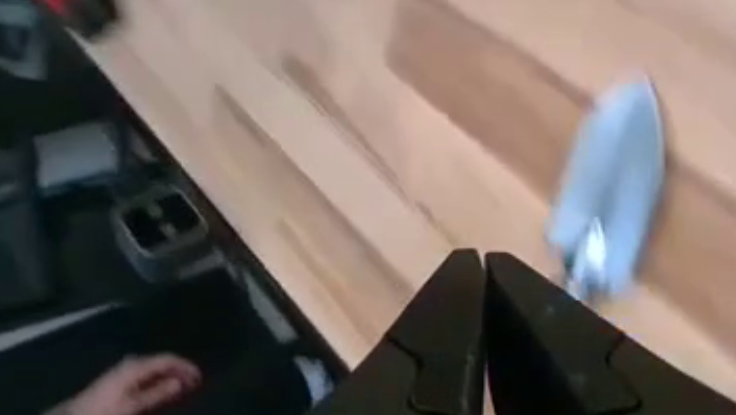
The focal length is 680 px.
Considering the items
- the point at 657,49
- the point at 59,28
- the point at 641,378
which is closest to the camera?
the point at 641,378

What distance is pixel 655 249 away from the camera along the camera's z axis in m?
0.208

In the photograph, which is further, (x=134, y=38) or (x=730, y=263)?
(x=134, y=38)

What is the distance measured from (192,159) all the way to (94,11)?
122mm

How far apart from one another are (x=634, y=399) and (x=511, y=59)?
0.580 ft

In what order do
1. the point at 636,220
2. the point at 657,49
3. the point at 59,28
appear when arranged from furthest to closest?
the point at 59,28 > the point at 636,220 > the point at 657,49

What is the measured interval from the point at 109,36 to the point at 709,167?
0.420m

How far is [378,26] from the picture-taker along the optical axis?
0.873 ft

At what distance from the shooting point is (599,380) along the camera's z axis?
2.52 inches

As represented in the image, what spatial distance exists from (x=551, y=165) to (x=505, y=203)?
1.13 inches

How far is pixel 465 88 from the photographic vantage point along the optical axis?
242 mm

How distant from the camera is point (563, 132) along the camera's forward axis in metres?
0.217

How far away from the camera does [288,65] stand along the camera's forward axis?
32.3 centimetres

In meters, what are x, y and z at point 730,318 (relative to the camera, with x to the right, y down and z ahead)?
(0.110, 0.034, 0.197)

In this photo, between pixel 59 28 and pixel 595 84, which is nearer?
pixel 595 84

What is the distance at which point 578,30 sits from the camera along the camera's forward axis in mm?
199

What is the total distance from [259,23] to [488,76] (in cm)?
14.1

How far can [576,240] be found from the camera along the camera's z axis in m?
0.222

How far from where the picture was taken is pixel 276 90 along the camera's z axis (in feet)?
1.115

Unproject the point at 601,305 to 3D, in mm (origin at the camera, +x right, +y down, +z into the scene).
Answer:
(82, 34, 233)

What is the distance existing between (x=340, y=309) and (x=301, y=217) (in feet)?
0.179

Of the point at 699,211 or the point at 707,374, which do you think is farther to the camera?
the point at 707,374

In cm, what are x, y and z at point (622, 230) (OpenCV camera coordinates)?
(8.0, 0.7, 20.6)
